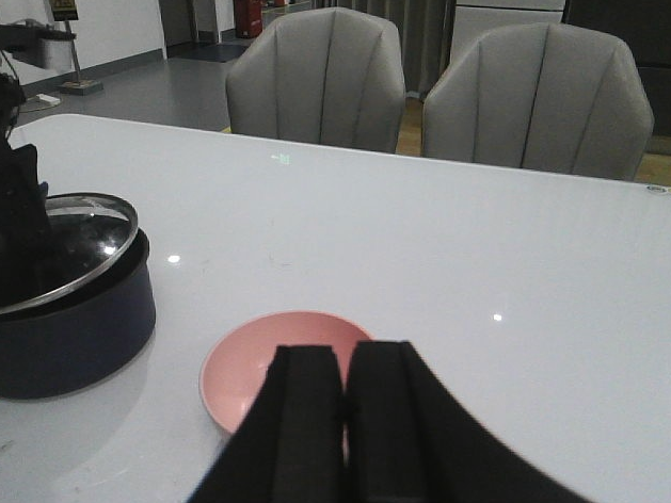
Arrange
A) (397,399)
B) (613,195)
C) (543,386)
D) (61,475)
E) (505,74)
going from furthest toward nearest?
1. (505,74)
2. (613,195)
3. (543,386)
4. (61,475)
5. (397,399)

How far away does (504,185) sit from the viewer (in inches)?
31.76

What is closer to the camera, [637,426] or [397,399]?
[397,399]

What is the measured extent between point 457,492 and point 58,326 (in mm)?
391

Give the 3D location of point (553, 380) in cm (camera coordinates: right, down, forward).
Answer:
(18.6, 11.0, 45.5)

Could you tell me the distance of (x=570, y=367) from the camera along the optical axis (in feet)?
1.541

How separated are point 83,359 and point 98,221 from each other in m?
0.125

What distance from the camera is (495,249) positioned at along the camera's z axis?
0.643 m

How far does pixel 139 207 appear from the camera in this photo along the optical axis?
731mm

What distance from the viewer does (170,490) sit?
0.363 meters

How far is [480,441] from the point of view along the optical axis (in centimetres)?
7.9

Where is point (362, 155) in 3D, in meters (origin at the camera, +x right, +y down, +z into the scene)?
(0.047, -0.169, 0.918)

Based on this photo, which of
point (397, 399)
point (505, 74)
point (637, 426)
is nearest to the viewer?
point (397, 399)

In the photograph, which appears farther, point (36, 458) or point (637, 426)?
point (637, 426)

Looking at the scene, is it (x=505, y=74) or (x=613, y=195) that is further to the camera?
(x=505, y=74)

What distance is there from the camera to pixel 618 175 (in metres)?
1.113

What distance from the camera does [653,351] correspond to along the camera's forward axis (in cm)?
49.0

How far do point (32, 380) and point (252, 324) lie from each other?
174mm

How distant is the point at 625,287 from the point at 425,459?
1.917 ft

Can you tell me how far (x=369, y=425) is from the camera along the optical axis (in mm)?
84

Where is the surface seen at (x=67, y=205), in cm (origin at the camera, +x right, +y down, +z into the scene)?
(-24.5, -4.3, 48.2)

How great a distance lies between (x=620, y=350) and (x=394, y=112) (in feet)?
2.884

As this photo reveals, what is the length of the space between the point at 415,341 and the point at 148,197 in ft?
1.519
